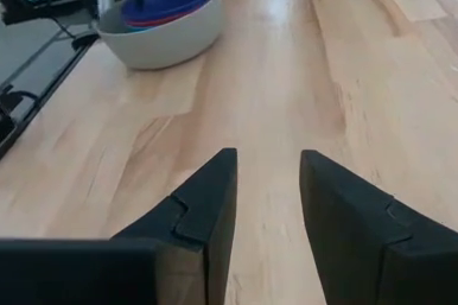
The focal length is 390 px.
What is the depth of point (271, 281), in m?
0.22
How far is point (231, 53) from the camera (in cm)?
45.5
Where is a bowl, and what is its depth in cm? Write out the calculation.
Location: (153, 48)
Opposite edges: (101, 38), (223, 25)
Size in pixels = √((223 - 101)² + (38 - 25)²) = 123 px
Real size ≈ 14.9 cm
Depth = focal length · real size / size in pixels = 390 · 14.9 / 123 = 47.2 cm
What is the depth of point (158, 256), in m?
0.04
